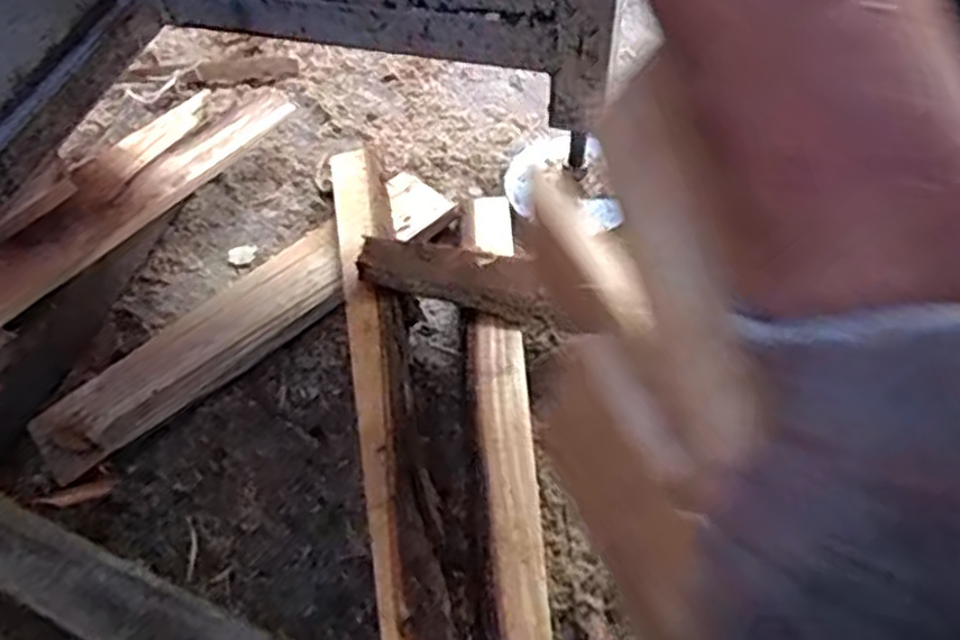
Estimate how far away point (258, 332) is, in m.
0.59
